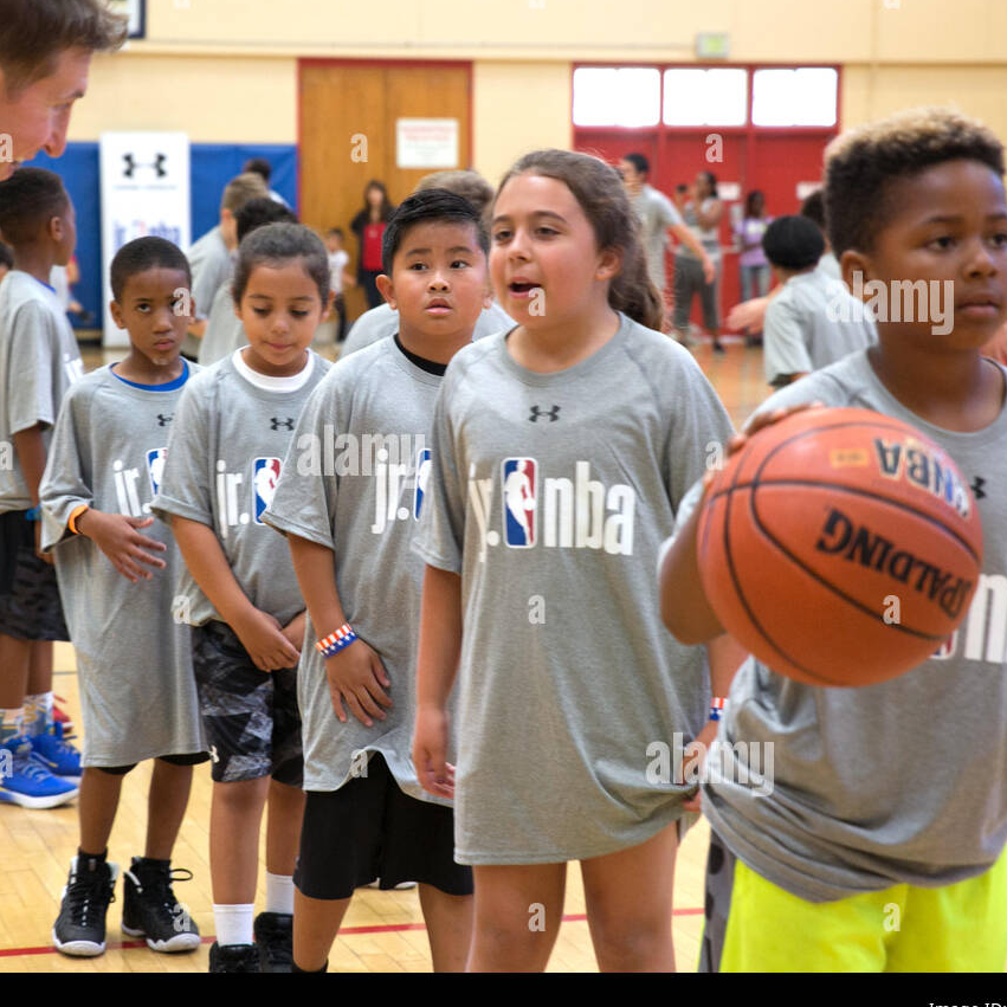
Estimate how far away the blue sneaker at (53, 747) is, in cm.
482.4
